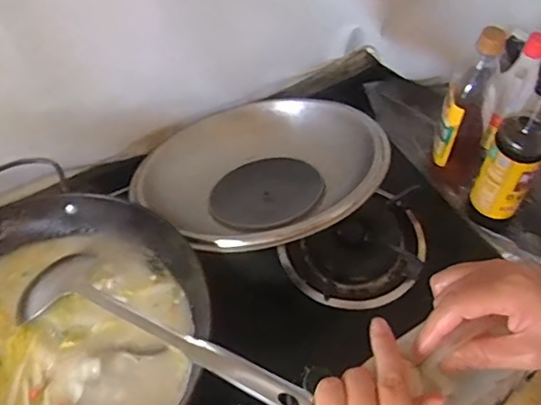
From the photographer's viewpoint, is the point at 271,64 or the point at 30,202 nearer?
the point at 30,202

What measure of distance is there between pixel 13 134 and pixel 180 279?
290mm

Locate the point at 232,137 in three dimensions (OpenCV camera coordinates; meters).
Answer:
(-0.056, -0.096, 0.848)

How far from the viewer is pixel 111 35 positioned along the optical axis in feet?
2.399

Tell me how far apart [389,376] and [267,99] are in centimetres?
64.0

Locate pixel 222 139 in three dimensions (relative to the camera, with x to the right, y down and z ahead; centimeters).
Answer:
(-6.9, -9.2, 84.5)

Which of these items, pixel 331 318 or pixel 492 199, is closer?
pixel 492 199

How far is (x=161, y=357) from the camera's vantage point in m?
0.630

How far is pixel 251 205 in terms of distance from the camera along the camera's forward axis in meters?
0.813

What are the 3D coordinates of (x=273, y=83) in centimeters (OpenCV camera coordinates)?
(0.5, -18.8, 90.5)

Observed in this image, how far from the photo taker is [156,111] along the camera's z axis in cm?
85.2

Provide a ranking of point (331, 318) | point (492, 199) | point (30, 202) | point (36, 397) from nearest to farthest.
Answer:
1. point (36, 397)
2. point (30, 202)
3. point (492, 199)
4. point (331, 318)

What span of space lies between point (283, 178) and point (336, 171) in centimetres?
7.9

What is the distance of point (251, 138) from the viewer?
0.849 m

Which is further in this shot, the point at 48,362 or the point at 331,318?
the point at 331,318

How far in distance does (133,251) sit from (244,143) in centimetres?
24.5

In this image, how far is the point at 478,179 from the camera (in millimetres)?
785

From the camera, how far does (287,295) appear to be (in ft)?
2.876

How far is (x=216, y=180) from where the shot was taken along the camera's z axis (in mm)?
829

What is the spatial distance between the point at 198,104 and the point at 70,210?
26.8 cm

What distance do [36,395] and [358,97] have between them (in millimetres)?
633

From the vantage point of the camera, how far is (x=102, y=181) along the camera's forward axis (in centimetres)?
84.9

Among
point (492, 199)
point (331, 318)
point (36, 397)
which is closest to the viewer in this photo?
point (36, 397)
